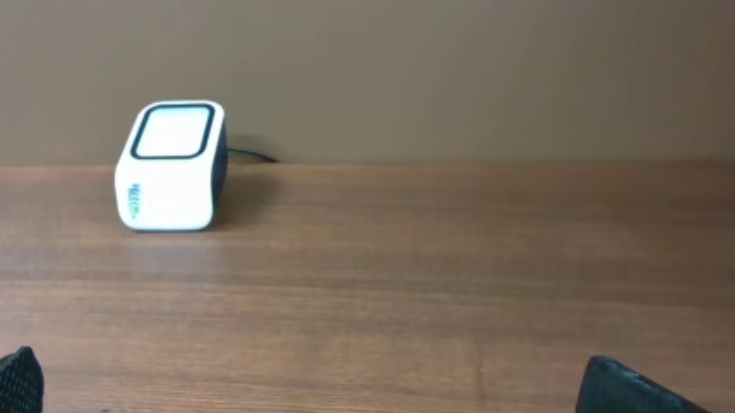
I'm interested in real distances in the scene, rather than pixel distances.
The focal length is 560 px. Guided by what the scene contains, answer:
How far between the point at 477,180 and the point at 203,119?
288mm

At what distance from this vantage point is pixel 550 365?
363 millimetres

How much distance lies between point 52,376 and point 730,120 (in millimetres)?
680

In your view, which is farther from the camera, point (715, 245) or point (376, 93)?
point (376, 93)

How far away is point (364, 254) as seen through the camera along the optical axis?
0.471 m

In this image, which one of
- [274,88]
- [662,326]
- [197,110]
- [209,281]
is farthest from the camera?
[274,88]

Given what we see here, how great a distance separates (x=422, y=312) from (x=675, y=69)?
40.0 cm

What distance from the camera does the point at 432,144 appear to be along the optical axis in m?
0.634

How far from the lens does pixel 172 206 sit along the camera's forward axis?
487 millimetres

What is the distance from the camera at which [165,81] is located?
0.593 m

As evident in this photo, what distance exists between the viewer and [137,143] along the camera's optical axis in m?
0.505

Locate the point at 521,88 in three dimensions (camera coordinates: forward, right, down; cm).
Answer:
(60.3, 16.2, -12.6)

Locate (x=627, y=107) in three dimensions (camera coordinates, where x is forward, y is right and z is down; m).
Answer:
(0.616, 0.275, -0.107)

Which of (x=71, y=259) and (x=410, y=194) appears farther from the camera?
(x=410, y=194)

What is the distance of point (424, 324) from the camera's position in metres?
0.395

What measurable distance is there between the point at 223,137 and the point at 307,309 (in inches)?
8.46

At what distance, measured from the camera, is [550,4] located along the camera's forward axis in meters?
0.563

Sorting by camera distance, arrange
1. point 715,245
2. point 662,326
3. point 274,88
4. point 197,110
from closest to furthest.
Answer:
point 662,326
point 715,245
point 197,110
point 274,88

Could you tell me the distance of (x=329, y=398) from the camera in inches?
13.12

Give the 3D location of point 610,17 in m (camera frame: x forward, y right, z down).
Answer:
(0.570, 0.241, -0.189)

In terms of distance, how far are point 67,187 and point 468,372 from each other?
470 millimetres

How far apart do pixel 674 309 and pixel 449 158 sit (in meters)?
0.287

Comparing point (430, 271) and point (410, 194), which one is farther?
point (410, 194)
